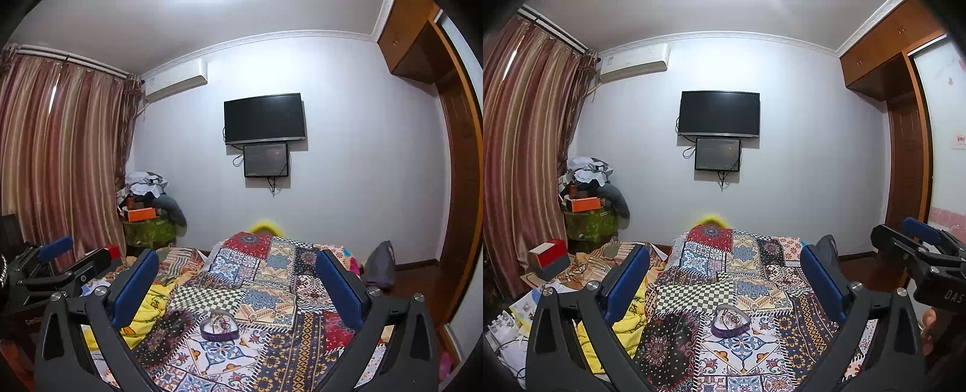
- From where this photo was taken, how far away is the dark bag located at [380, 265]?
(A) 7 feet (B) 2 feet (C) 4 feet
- (C)
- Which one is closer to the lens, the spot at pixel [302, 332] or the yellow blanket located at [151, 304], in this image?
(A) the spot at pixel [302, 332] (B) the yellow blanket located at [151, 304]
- (A)
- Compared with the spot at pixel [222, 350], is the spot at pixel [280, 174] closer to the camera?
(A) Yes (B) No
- (B)
